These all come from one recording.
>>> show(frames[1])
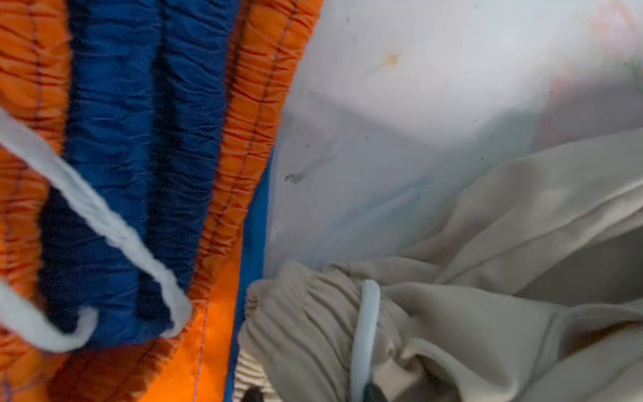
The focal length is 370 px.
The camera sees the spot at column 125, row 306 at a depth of 95mm.
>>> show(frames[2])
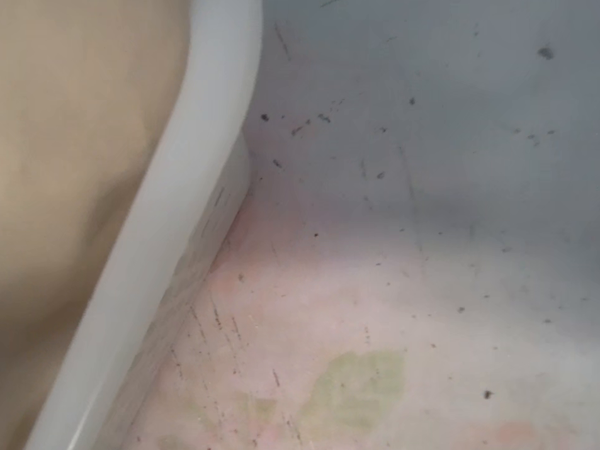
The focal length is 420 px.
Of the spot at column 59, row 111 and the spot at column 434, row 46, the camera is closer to the spot at column 59, row 111.
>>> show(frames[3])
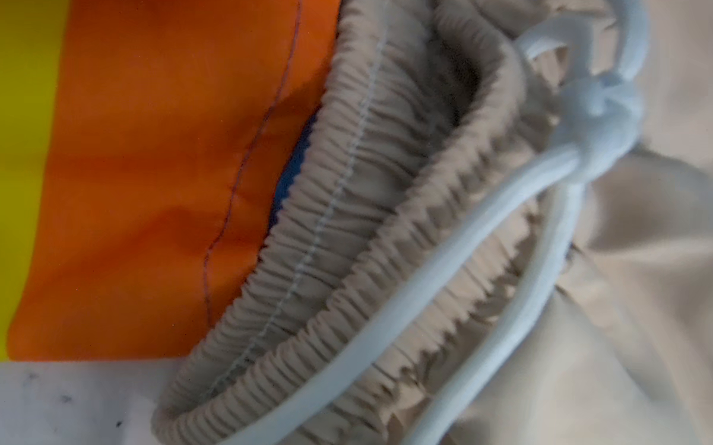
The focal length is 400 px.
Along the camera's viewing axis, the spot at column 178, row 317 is 76mm out.
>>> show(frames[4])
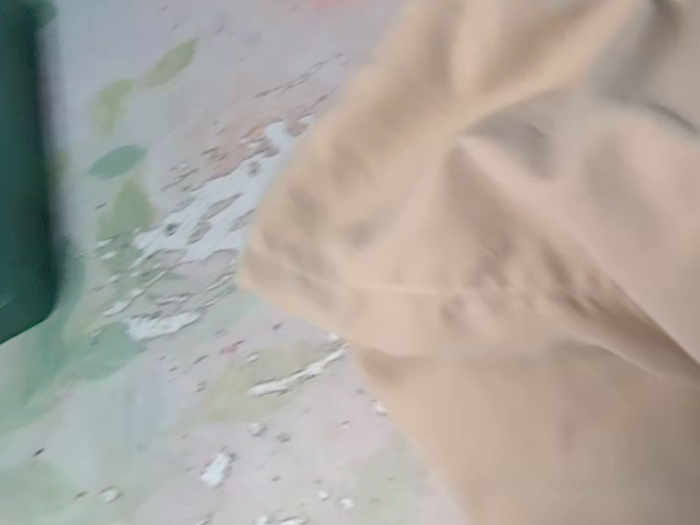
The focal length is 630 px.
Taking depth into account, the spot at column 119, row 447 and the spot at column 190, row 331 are 45mm apart.
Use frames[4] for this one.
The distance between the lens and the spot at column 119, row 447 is 281mm.
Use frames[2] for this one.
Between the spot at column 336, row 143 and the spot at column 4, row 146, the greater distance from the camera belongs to the spot at column 336, row 143.
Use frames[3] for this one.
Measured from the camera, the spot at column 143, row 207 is 71mm away.
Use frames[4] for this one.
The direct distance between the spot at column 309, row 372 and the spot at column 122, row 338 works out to 87mm.
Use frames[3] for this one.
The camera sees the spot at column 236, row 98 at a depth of 76mm.
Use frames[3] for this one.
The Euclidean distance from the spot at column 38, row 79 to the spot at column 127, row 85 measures 14mm.
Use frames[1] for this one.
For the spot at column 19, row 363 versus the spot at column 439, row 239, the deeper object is the spot at column 439, row 239.
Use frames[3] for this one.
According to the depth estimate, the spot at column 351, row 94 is 90mm from the camera.
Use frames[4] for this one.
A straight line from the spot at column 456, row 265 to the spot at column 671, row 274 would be 60mm long.
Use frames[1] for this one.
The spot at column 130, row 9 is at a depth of 87mm.
